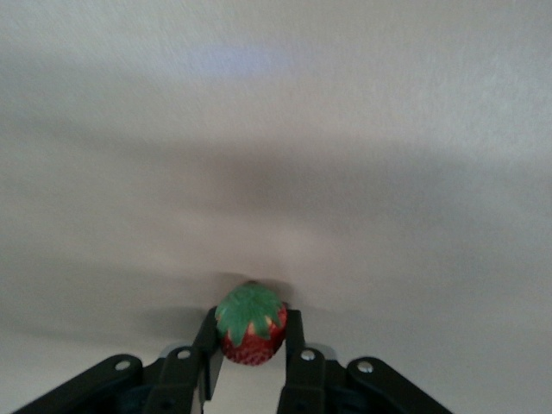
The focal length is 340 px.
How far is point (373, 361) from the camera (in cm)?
11.0
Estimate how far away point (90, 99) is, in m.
0.12
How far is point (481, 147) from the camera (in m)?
0.14
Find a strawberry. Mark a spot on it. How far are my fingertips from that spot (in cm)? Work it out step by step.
Where the fingertips would meet: at (256, 329), depth ≈ 16.4 cm
Strawberry: at (252, 315), depth ≈ 13.6 cm
Ahead = object depth - fingertip depth = 13.6 - 16.4 = -2.8 cm
Right of the fingertips ≈ 0.0 cm
Down from the fingertips ≈ -1.6 cm
Straight-line distance = √(ahead² + right² + down²) = √((-2.8)² + 0.0² + (-1.6)²) = 3.2 cm
